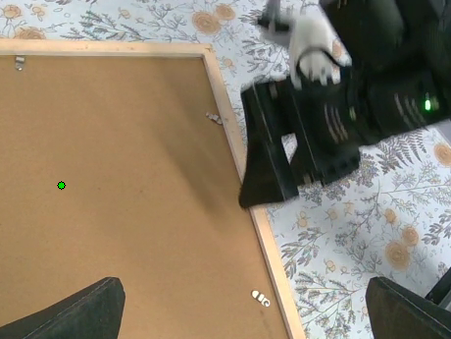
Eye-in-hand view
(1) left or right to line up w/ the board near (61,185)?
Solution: Left
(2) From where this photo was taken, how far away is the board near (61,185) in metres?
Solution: 0.420 metres
